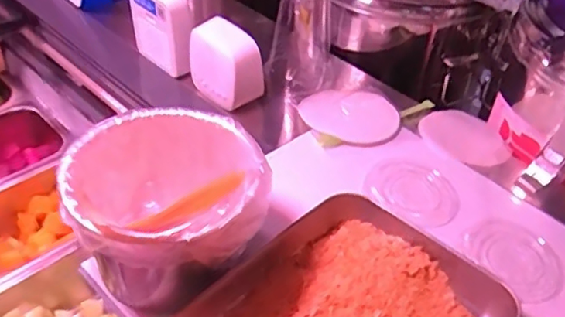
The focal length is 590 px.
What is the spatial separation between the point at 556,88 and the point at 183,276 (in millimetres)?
506

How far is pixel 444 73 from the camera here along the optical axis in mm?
870

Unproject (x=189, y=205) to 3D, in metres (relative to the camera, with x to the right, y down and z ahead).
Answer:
(-0.073, 0.037, 0.459)

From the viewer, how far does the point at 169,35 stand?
0.756 m

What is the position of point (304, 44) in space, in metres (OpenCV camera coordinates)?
(0.032, -0.166, 0.854)

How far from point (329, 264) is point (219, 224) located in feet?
0.465

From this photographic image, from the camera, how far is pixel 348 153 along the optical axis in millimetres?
675

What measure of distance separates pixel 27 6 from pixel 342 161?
21.83 inches

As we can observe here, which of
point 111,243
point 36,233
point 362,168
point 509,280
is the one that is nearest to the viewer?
point 111,243

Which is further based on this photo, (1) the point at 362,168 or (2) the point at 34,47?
(2) the point at 34,47

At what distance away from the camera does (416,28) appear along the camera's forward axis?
854mm

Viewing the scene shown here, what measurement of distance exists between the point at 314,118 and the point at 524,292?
320 millimetres

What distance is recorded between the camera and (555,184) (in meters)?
0.684

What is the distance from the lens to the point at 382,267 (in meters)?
0.523

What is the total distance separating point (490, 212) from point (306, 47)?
1.236 ft

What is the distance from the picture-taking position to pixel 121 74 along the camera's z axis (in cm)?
91.1

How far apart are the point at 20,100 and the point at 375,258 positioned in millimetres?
694

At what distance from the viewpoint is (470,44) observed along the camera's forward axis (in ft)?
2.915

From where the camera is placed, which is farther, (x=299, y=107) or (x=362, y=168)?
(x=299, y=107)

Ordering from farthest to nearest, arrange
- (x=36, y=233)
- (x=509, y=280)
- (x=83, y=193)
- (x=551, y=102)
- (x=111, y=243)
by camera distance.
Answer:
(x=36, y=233)
(x=551, y=102)
(x=509, y=280)
(x=83, y=193)
(x=111, y=243)

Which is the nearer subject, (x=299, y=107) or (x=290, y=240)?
(x=290, y=240)

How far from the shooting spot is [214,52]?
28.79 inches

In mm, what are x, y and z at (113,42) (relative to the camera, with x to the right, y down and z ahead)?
(-258, -176, 899)
